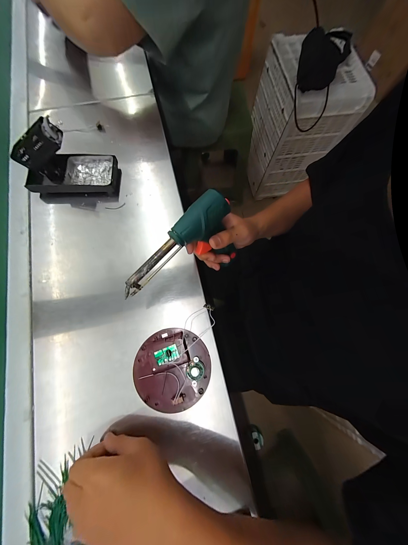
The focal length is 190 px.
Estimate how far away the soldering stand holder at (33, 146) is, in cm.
31.6
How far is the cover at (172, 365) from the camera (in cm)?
29.7
